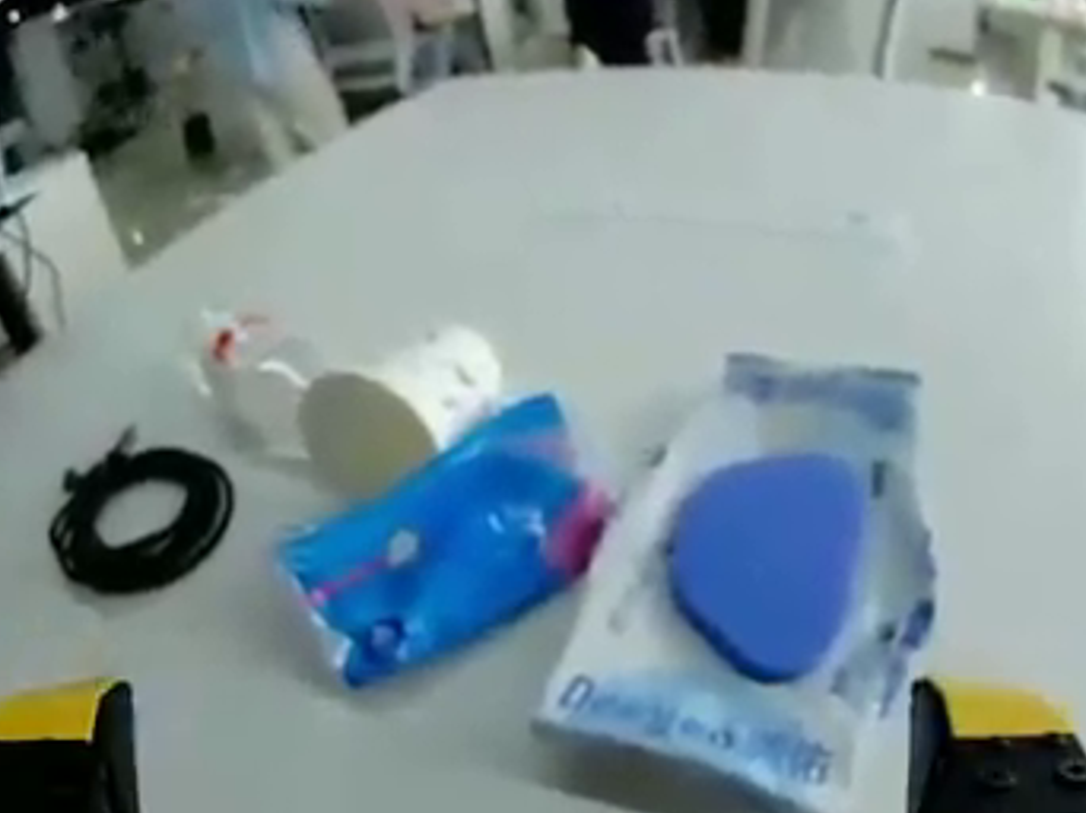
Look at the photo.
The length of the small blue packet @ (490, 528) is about twelve centimetres.
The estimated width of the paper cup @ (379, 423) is four centimetres.
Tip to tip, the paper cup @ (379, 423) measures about nine centimetres.
